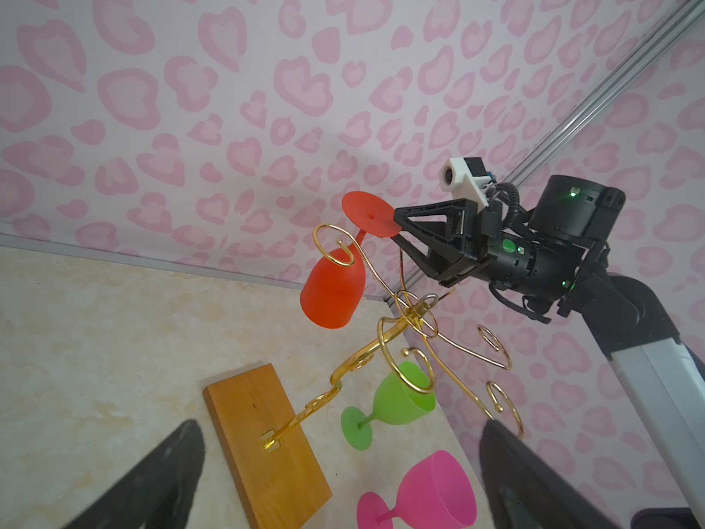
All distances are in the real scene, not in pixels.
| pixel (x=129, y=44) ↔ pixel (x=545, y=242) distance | 52 cm |
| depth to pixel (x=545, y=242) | 34 cm |
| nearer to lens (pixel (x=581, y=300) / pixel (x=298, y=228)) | pixel (x=581, y=300) |
